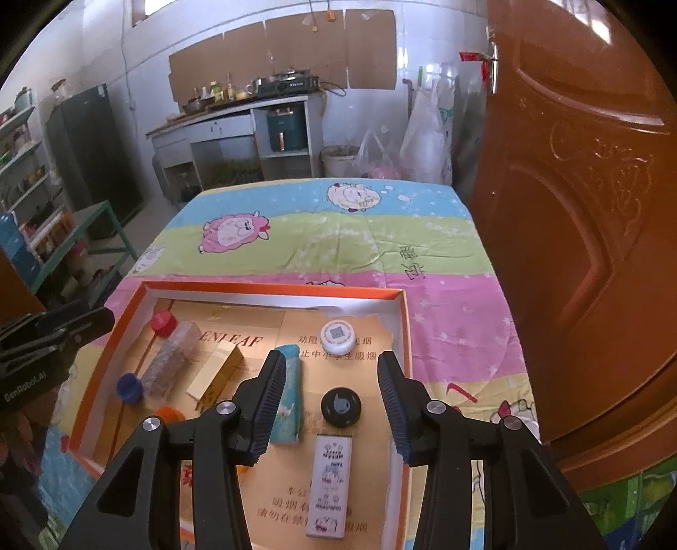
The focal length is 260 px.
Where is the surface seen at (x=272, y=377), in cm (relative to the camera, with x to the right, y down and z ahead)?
(-2.4, 3.4, 9.7)

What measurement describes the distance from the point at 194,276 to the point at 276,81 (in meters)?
1.37

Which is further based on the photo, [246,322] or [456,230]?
[456,230]

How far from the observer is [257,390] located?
0.286 feet

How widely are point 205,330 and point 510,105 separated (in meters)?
0.84

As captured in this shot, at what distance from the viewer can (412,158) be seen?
45.24 inches

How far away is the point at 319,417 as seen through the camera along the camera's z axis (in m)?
0.18

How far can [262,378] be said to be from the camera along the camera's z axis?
0.312ft

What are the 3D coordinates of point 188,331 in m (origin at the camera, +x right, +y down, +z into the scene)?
(-0.140, 0.040, 0.221)

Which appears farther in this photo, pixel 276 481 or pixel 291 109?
pixel 291 109

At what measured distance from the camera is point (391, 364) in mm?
104

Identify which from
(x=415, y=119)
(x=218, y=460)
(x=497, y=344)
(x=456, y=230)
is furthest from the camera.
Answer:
(x=415, y=119)

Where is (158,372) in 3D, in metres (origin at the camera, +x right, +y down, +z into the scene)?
(-0.157, 0.073, 0.187)

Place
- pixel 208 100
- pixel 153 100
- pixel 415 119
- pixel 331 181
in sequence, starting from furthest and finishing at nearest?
pixel 153 100 → pixel 208 100 → pixel 415 119 → pixel 331 181

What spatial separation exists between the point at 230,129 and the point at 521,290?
1628 mm

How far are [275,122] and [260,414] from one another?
1681 millimetres

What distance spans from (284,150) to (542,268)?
1515 millimetres

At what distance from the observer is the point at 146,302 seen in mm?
262

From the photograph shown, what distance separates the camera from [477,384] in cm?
18.9

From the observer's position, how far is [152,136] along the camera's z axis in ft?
4.14

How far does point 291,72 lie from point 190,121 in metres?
0.69

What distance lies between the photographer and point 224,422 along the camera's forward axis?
68 millimetres

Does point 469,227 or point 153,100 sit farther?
point 153,100
